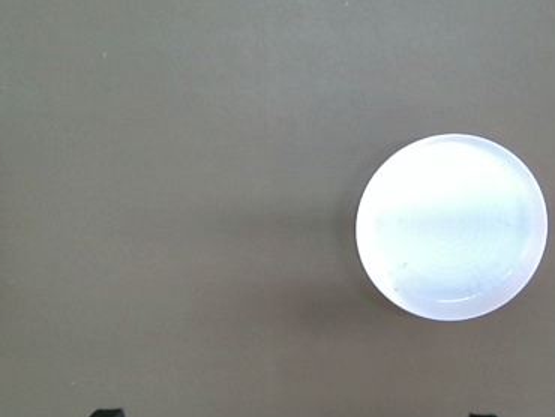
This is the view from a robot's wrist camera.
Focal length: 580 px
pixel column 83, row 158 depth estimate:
0.61m
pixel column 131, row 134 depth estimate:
0.60m
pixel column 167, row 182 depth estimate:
0.60m
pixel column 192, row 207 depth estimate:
0.60m
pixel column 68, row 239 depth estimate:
0.63m
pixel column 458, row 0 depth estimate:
0.53m
